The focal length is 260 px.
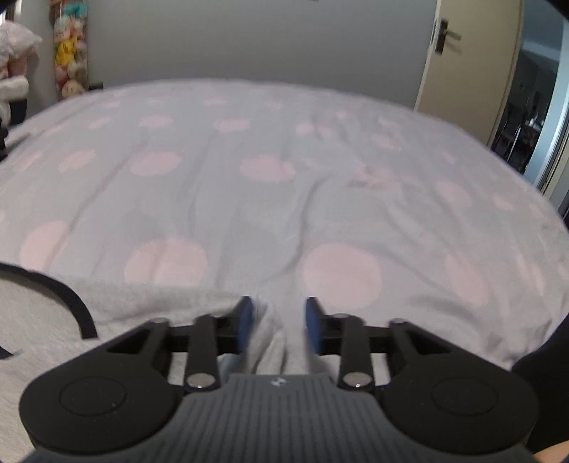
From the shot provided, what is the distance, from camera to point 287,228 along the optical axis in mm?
242

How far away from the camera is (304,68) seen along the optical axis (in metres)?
1.345

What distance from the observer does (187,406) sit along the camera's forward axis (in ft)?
0.151

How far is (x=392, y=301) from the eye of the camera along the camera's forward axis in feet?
0.636

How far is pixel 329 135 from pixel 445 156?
27.5 centimetres

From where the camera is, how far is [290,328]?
162 millimetres

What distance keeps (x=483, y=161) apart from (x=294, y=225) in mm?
640

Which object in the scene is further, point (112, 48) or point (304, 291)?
point (112, 48)

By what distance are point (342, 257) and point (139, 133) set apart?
0.389m

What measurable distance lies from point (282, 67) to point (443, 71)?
1.021 m

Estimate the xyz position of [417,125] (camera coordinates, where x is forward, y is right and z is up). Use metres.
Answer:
(0.637, 0.392, 0.323)

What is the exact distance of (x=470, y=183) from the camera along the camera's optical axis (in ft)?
1.289

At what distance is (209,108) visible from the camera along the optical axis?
50.0 cm

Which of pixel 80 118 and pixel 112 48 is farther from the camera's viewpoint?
pixel 112 48

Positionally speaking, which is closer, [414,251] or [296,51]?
[414,251]

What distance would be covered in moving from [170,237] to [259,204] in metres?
0.095

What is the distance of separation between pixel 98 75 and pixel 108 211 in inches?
75.02

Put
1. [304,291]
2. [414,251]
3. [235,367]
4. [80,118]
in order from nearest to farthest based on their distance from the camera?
[235,367] → [304,291] → [414,251] → [80,118]

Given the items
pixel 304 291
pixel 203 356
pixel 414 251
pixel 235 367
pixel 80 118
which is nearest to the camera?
pixel 203 356

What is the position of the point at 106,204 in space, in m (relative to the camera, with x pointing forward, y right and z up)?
(0.239, -0.187, 0.037)

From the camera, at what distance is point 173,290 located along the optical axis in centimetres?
15.2

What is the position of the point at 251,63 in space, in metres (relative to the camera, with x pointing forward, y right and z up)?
(1.334, -0.174, 1.050)

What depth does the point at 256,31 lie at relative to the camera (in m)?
1.203
